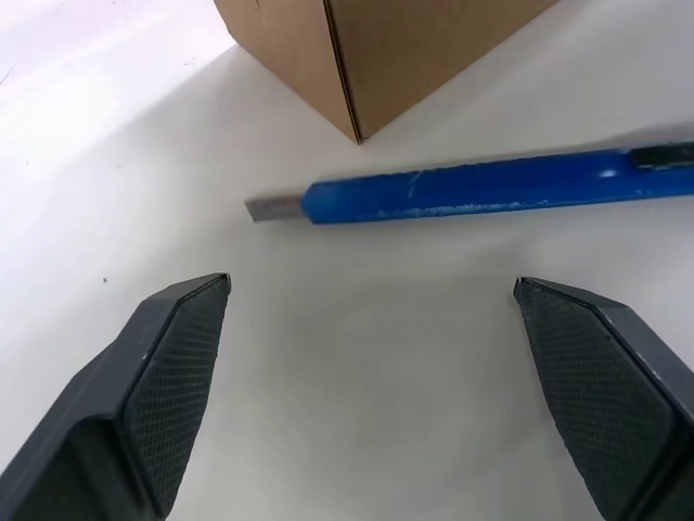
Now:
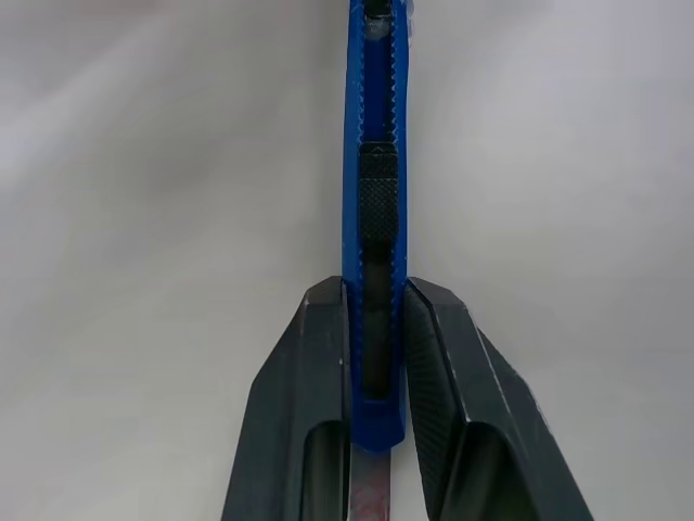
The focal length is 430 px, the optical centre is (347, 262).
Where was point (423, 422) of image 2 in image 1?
on the gripper
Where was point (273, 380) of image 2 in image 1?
on the gripper
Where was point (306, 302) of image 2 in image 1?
on the gripper
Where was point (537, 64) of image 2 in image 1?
out of view
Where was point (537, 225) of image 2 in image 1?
out of view
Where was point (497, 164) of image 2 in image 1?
out of view
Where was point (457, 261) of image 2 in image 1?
out of view
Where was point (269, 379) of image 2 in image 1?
on the gripper
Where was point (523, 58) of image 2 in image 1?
out of view
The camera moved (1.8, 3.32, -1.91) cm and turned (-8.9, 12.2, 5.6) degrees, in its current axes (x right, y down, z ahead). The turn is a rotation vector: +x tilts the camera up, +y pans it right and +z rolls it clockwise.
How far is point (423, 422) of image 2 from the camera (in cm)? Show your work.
Same point in image 1: it moves with the camera, so can't triangulate
Depth: about 7.1 cm
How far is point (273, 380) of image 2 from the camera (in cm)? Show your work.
Same point in image 1: it moves with the camera, so can't triangulate
Depth: about 6.5 cm
